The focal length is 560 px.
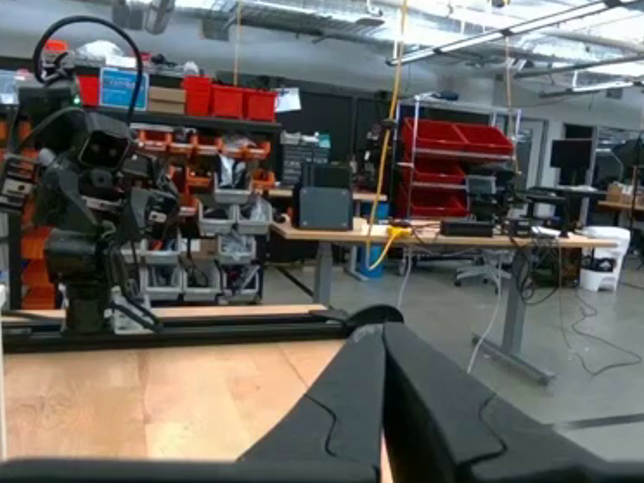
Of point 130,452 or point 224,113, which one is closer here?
point 130,452

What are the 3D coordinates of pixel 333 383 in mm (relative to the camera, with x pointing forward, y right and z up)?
(77, 2, -20)

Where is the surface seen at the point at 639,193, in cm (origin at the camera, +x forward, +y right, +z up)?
(539.8, 308.2, 46.9)

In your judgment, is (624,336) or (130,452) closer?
(130,452)

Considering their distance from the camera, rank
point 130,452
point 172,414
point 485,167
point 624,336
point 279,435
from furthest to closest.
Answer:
point 485,167
point 624,336
point 172,414
point 130,452
point 279,435

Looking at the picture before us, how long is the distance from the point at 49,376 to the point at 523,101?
18.320 feet

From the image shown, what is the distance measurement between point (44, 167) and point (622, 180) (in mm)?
5869

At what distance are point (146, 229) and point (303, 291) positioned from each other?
3811 millimetres

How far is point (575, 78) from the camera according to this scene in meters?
5.440

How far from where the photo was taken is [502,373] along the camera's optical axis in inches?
117.09

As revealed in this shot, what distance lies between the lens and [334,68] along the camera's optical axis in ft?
18.031

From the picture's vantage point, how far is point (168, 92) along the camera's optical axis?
2648mm

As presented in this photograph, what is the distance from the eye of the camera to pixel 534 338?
3.549m

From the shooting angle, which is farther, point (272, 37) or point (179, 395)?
point (272, 37)

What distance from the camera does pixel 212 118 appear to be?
2.618m

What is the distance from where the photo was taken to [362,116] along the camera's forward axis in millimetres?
5135

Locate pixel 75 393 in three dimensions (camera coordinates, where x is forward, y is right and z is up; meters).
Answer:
(0.612, -0.273, -0.169)

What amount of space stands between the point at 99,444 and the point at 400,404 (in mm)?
510

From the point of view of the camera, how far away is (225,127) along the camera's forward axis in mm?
2650

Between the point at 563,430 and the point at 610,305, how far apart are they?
235.0 centimetres

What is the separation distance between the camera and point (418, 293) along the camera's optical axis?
449.5cm

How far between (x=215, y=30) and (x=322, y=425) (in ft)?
18.813

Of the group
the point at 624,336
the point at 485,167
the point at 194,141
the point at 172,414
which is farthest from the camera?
the point at 485,167
